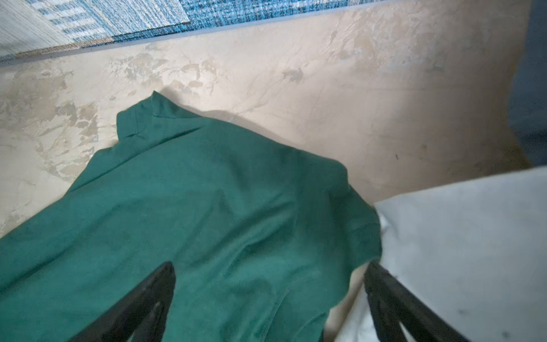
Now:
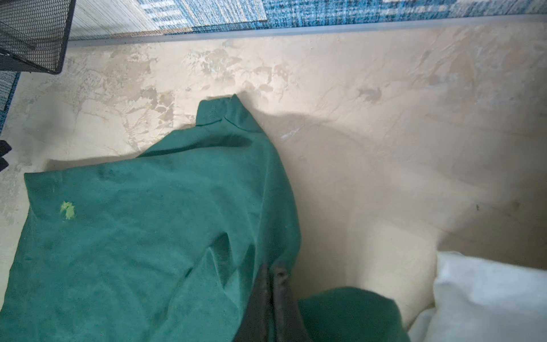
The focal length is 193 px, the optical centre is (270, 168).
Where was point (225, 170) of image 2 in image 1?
[159, 172]
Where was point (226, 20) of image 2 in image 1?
[147, 26]
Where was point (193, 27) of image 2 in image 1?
[113, 37]
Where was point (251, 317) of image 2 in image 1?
on the gripper
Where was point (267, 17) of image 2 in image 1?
[189, 19]
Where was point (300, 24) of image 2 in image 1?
[223, 23]
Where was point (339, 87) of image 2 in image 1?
[265, 73]
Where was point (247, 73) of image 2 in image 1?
[174, 72]
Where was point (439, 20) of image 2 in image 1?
[341, 8]
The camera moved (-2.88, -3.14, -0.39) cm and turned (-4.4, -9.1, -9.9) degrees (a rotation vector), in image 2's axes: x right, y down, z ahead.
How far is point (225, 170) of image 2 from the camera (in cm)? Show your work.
Match in image 1: (159, 172)
Lens distortion: small
With the camera's turn undone = (159, 172) rotated by (4.4, 9.1, 9.9) degrees = (198, 142)
Shift in y = 142 - 170 = -28 px
Pixels from centre = 142 - 168 = -26 px
Depth = (focal length · move down - pixels from centre · move ahead) / shift = (193 · (-3.14) - (-26) · (-0.39)) / (-28) = (-606.02 - 10.14) / (-28) = -616.16 / (-28) = 22.0 cm
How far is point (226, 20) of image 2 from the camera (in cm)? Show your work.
Match in image 1: (147, 26)
Lens distortion: small, but non-square pixels can throw off triangulation
Depth by eye ≈ 28.4 cm
